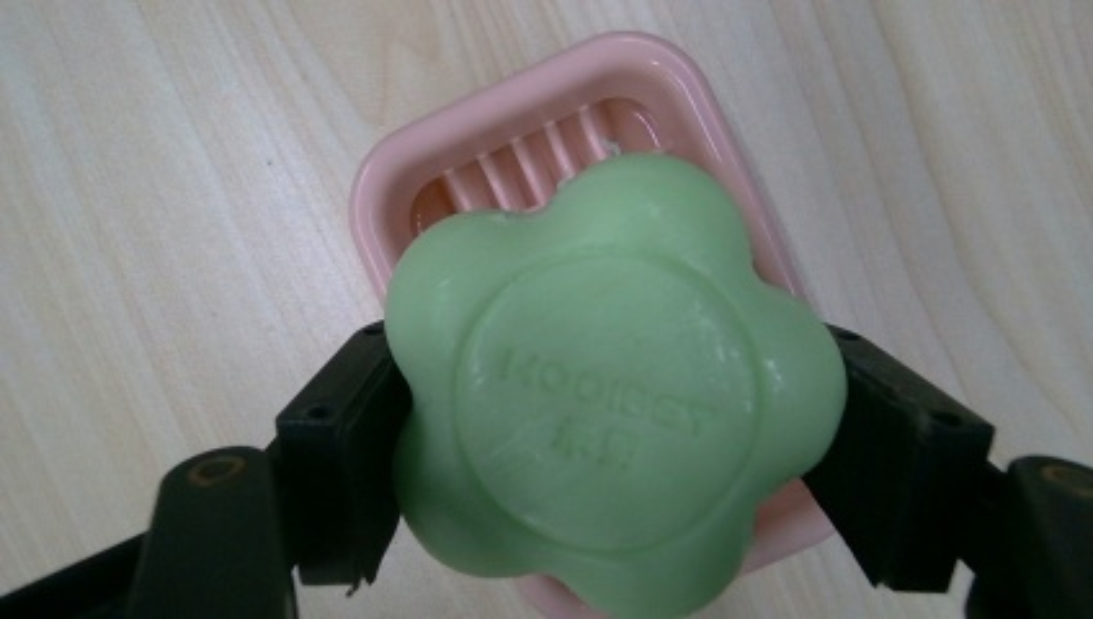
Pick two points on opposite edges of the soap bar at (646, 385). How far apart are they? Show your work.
Physical size ~ 5.5 cm
Edge pixels: (417, 397), (844, 375)
Size in the image = sqrt((844 - 417)**2 + (397 - 375)**2) = 428 px
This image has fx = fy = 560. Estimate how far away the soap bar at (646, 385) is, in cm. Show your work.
Depth = focal length * physical size / size in the image = 560 * 5.5 / 428 = 7.2 cm
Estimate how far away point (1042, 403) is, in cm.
15.1
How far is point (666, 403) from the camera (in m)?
0.068
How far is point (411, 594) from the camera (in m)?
0.162
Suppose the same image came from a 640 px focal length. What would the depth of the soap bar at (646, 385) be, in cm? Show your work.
Depth = focal length * physical size / size in the image = 640 * 5.5 / 428 = 8.2 cm
